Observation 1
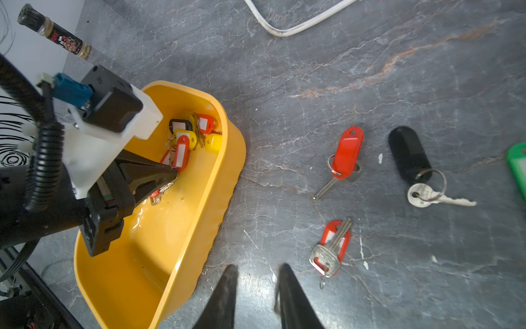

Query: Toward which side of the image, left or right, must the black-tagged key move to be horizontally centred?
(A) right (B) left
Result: B
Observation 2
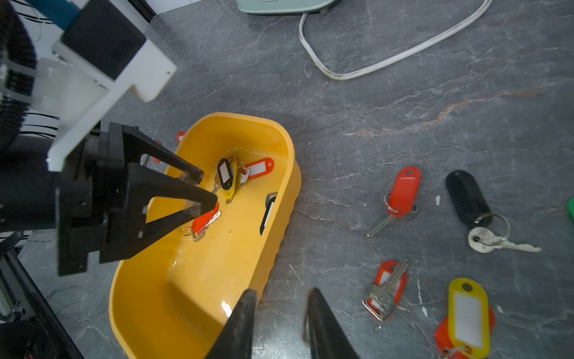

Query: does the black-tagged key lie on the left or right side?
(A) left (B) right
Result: B
